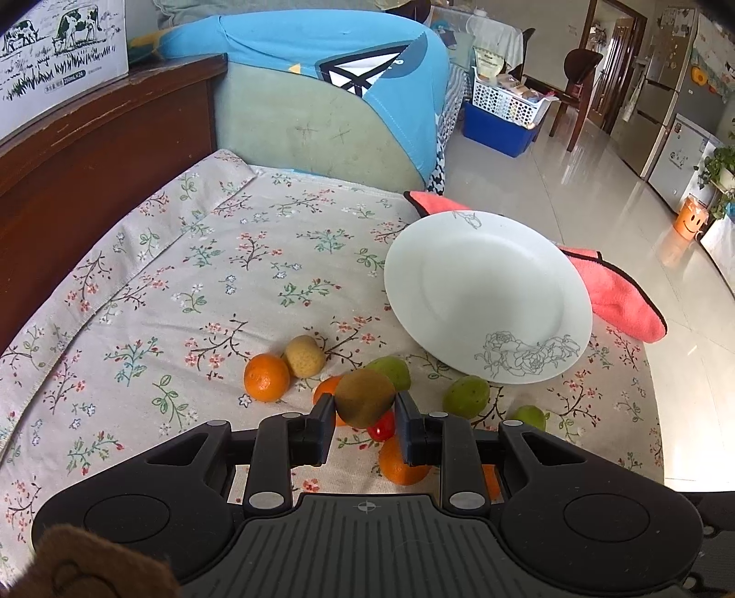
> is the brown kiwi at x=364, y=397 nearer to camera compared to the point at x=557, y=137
yes
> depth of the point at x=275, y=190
about 41.1 centimetres
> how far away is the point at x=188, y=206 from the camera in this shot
about 34.5 centimetres
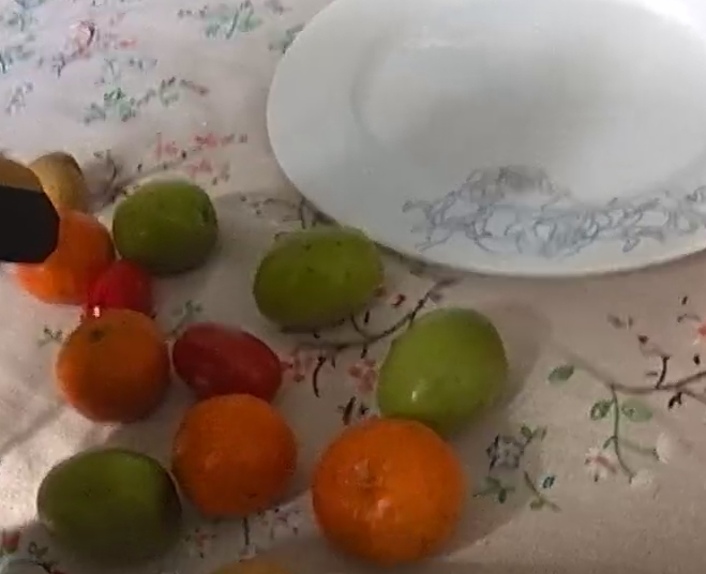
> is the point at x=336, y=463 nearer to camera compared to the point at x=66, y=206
yes
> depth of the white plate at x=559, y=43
about 30.3 centimetres
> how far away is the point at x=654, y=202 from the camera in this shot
about 23.1 centimetres
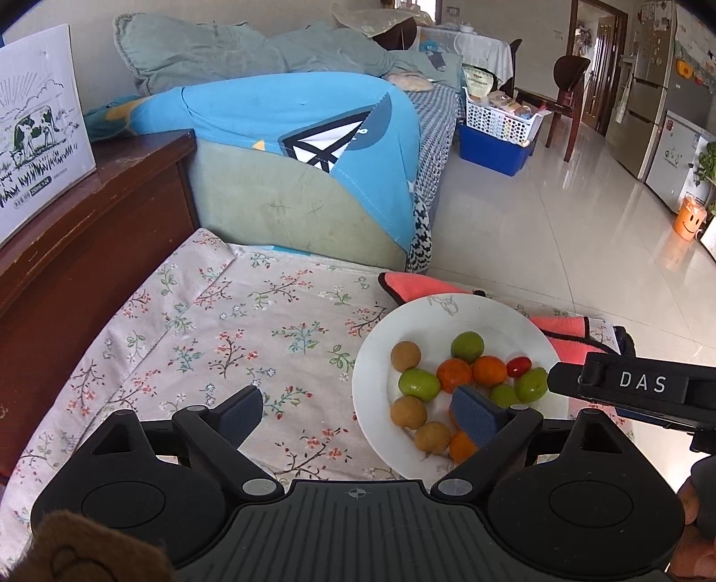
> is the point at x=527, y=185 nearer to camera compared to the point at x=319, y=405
no
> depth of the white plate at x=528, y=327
about 31.5 centimetres
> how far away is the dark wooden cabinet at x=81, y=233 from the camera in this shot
about 24.6 centimetres
